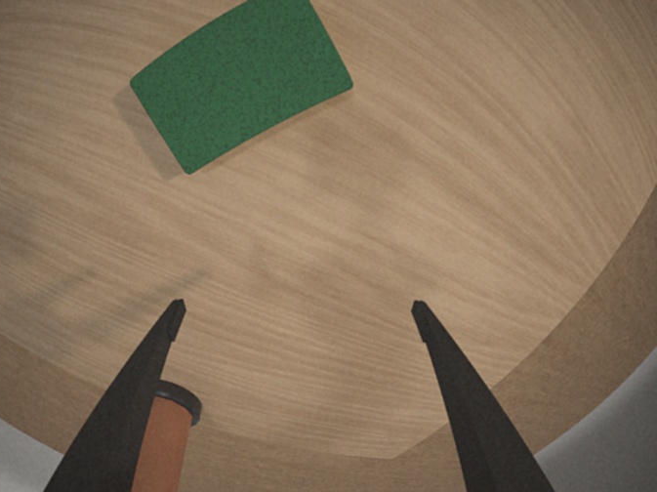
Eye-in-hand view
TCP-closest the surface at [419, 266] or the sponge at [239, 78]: sponge at [239, 78]
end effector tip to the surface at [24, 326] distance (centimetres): 40
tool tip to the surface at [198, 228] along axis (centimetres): 11
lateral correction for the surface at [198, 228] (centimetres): left: 8
